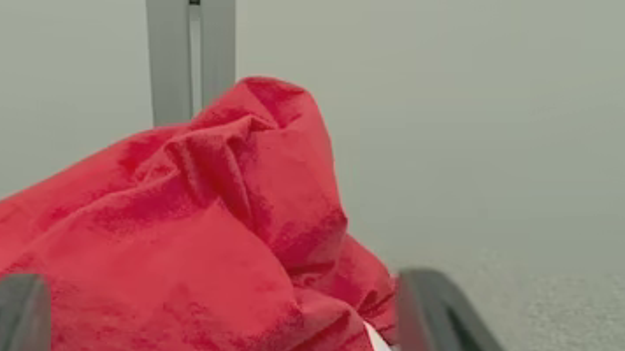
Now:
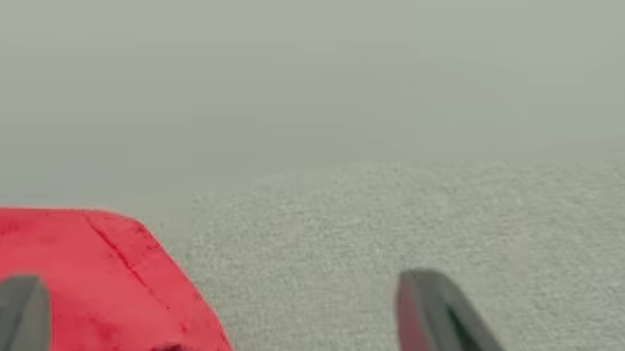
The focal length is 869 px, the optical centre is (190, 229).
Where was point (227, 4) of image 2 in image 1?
[540, 72]
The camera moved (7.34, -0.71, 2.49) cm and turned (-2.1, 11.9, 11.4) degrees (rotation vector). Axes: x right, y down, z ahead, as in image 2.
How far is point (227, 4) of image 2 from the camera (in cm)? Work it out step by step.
Match in image 1: (540, 72)
Lens distortion: small
With the camera's turn undone = (540, 72) rotated by (2.1, -11.9, -11.4) degrees = (309, 3)
Disparity in x = 309 - 227 = 82 px
Pixels from centre = 309 - 190 = 119 px
Depth = (focal length × move right - pixels from centre × move ahead) / disparity = (869 × 7.34 - 119 × 2.49) / 82 = (6378.46 - 296.31) / 82 = 6082.15 / 82 = 74.2 cm
